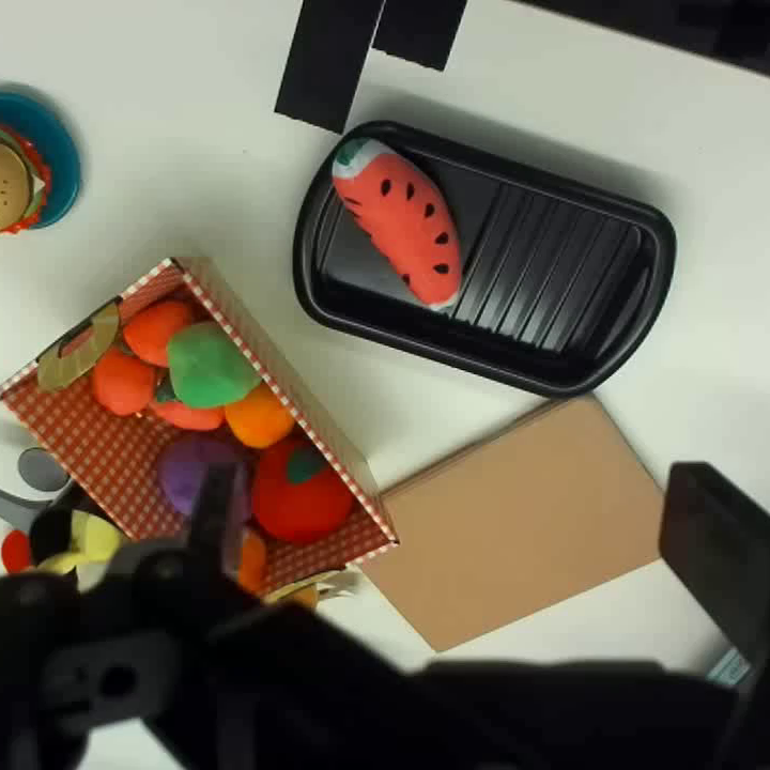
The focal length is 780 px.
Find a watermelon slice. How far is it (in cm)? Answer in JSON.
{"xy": [391, 196], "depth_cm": 49.6}
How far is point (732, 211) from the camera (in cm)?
53.1
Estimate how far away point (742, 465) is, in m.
0.62
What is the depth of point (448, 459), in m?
0.65
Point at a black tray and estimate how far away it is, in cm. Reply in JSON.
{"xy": [567, 249], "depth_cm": 55.1}
